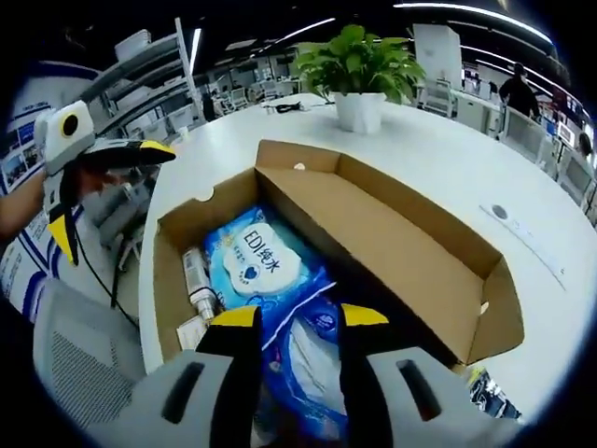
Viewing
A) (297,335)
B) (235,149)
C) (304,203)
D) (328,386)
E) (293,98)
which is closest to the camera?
(328,386)

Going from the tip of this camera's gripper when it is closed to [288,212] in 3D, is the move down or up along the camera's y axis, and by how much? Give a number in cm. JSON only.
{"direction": "up", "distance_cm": 6.5}

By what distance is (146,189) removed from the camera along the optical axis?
182.6 cm

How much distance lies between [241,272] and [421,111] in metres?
0.999

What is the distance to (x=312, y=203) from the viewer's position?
0.187 metres

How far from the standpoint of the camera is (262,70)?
482.5 cm

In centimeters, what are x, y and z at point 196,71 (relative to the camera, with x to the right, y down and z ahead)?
(-317.1, -463.7, 410.0)

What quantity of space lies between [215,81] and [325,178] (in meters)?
6.653

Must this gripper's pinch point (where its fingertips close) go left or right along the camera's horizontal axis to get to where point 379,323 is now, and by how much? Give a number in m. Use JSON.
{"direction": "right", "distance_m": 0.024}

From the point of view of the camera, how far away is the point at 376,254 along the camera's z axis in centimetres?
13.6

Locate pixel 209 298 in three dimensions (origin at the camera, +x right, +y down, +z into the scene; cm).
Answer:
(-10.0, 8.5, 19.1)

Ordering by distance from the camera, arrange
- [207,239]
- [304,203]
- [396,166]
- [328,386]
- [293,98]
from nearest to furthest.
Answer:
[328,386] → [304,203] → [207,239] → [396,166] → [293,98]

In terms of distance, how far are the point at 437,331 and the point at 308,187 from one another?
0.194 m

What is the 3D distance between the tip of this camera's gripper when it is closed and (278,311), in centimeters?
4.3

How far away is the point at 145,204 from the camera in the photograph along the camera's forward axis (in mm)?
1817

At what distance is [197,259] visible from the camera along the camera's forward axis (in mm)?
229

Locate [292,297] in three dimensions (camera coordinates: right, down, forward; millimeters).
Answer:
(-6, 64, 159)

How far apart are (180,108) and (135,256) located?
1.632m

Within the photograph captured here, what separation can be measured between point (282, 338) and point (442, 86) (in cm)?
331.7

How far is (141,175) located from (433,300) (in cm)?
286.7

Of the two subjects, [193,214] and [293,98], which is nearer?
[193,214]

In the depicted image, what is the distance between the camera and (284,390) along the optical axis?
10.0 cm

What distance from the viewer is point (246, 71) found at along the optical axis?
4709mm

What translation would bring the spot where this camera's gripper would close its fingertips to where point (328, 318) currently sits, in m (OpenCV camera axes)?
(0.012, 0.021, 0.013)

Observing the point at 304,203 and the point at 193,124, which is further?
the point at 193,124

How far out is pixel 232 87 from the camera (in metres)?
4.872
